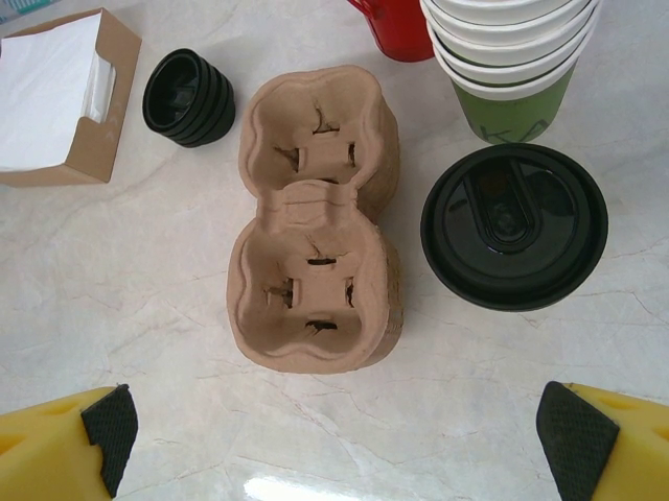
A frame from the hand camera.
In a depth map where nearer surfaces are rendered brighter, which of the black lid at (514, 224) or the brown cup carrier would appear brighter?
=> The black lid.
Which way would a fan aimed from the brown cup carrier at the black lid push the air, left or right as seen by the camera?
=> Right.
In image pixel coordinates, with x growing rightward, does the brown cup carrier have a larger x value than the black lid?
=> No.
